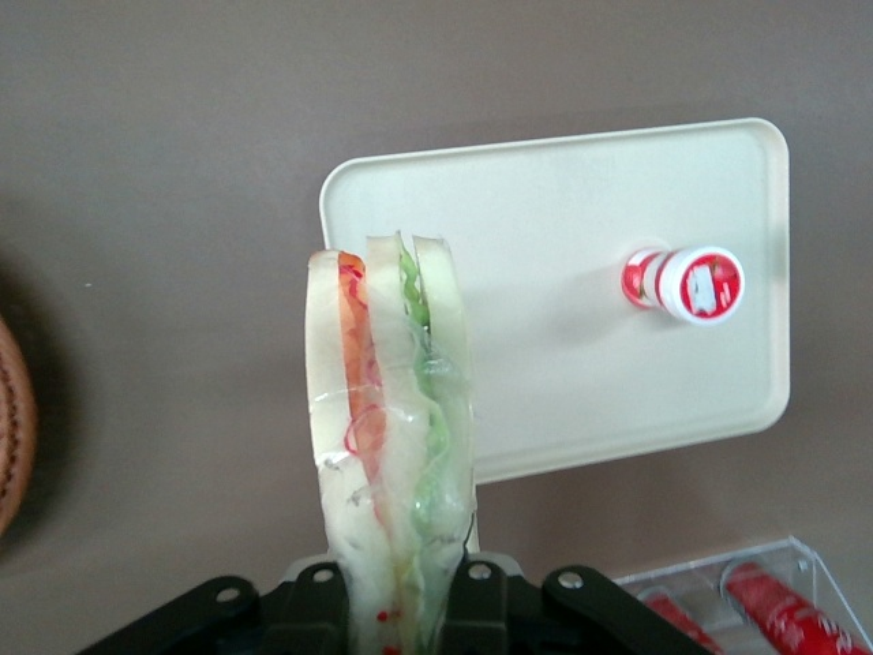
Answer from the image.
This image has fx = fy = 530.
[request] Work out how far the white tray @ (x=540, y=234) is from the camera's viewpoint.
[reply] 416 mm.
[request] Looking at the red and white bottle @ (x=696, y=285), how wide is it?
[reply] 47 mm.
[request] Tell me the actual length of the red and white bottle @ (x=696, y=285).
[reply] 88 mm.
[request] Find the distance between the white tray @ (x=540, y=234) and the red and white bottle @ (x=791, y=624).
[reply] 366 mm.
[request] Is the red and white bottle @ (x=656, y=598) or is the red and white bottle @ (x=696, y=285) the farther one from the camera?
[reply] The red and white bottle @ (x=656, y=598).
